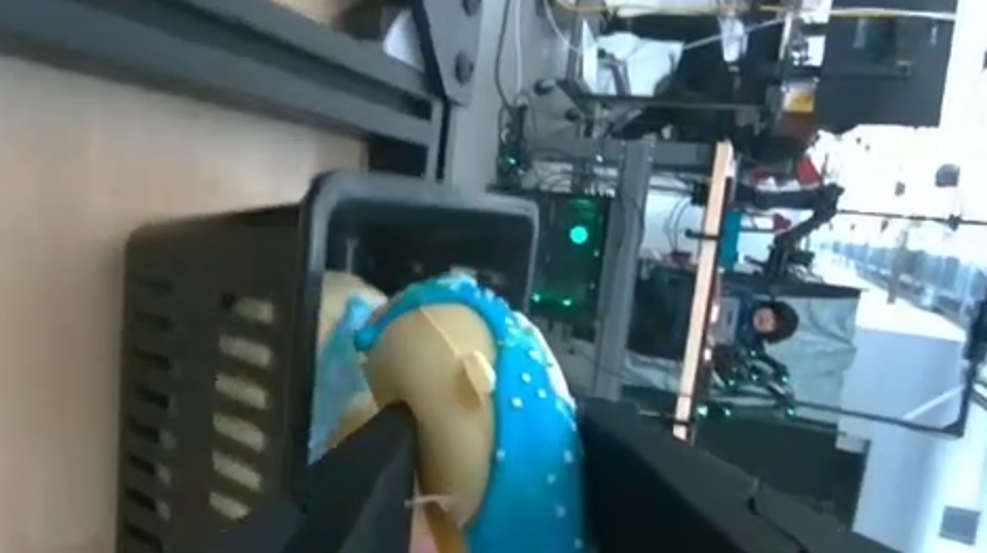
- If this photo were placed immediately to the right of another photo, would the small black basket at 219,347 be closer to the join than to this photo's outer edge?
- Yes.
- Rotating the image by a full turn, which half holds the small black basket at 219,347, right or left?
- Left.
